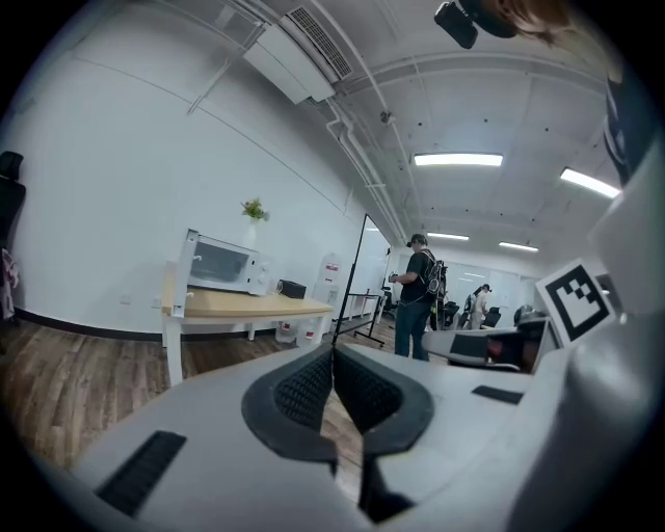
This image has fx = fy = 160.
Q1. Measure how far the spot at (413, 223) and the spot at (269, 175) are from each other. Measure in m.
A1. 5.22 metres

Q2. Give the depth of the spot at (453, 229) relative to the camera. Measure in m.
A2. 4.77 metres

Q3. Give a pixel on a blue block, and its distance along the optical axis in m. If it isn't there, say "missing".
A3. missing

